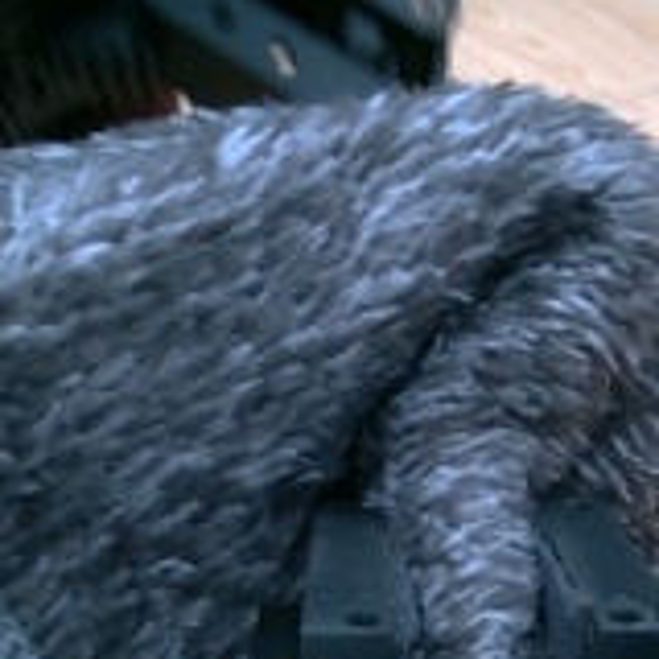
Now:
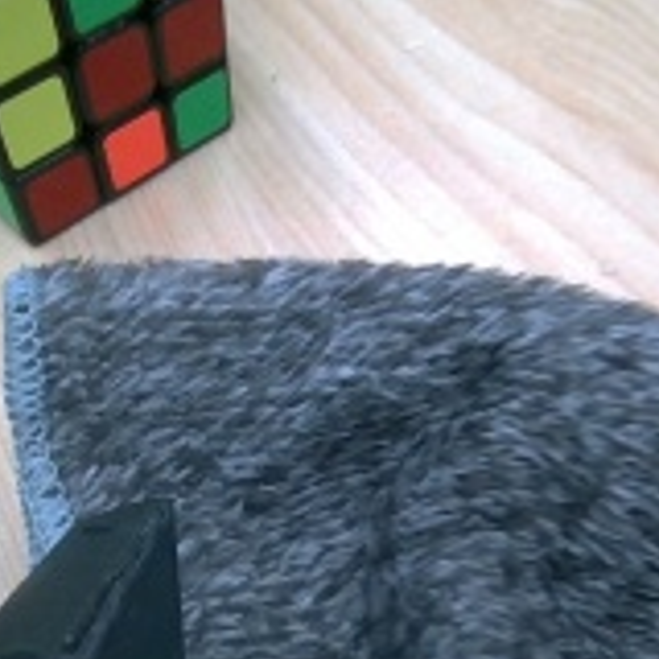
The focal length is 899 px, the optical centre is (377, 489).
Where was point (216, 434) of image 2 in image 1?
moved
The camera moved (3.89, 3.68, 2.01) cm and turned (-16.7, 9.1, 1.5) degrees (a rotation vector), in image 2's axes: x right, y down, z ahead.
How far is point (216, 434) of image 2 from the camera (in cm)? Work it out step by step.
Match in image 1: it moved, so can't triangulate
Depth: about 14.4 cm
